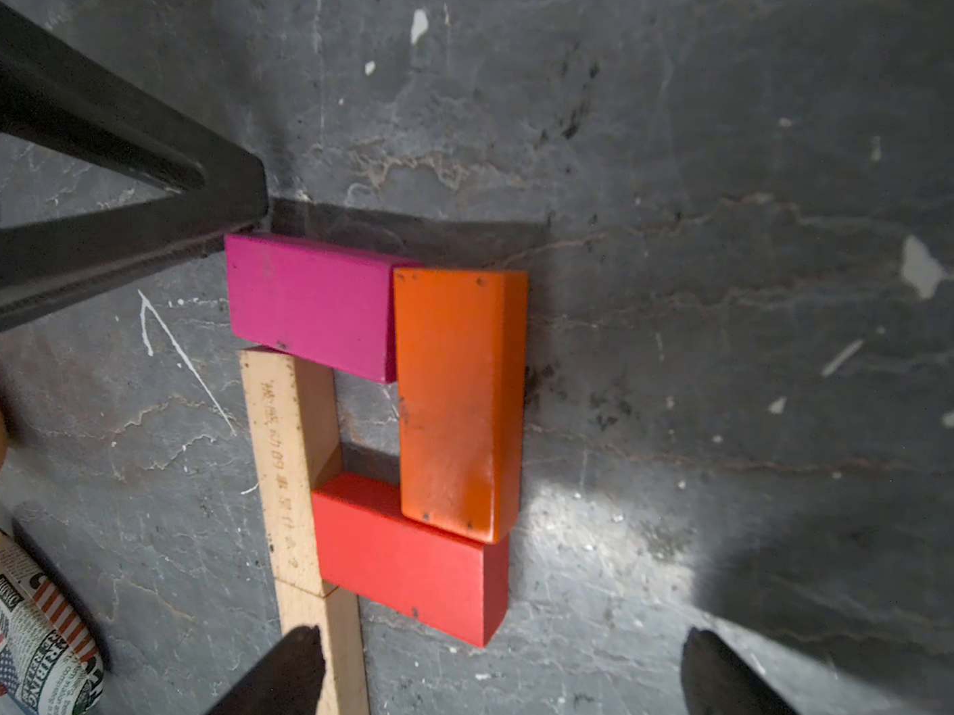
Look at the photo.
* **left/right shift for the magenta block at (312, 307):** left: 0.05 m
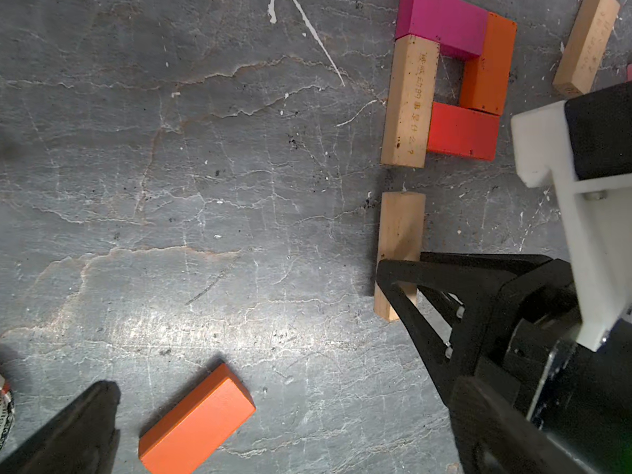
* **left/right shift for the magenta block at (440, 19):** right: 0.10 m
